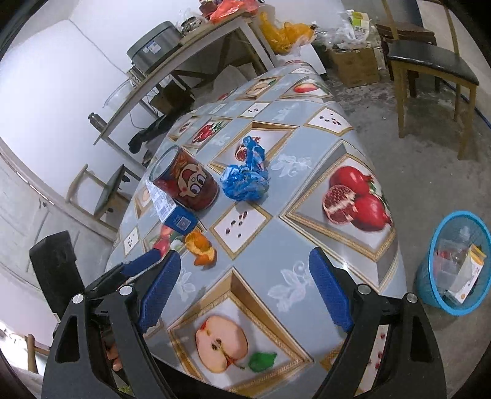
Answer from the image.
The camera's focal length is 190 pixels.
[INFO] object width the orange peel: 2.8 centimeters
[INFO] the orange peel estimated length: 5.0 centimeters
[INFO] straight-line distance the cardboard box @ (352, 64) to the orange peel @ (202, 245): 137.0 centimeters
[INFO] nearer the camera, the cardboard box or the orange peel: the orange peel
